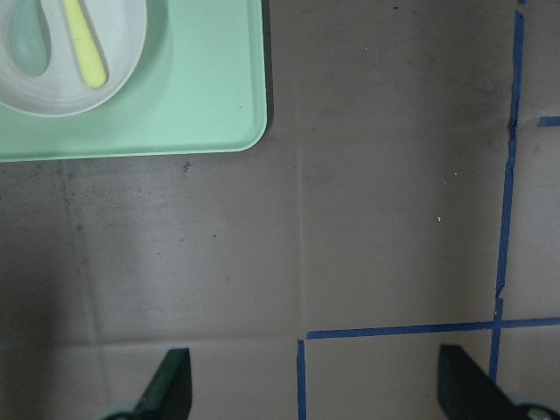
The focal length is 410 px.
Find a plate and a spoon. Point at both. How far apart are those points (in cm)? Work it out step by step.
Plate: pixel (57, 94), depth ~ 41.2 cm
Spoon: pixel (30, 37), depth ~ 39.8 cm
Offset across the image ~ 5.6 cm
Depth offset = 41.2 - 39.8 = 1.4 cm
Total distance = sqrt(offset across the image**2 + depth offset**2) = sqrt(5.6**2 + 1.4**2) = 5.8 cm
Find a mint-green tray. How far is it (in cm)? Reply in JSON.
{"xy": [193, 98], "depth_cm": 41.8}
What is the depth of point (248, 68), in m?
0.413
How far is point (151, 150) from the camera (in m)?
0.428
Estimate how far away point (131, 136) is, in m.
0.425
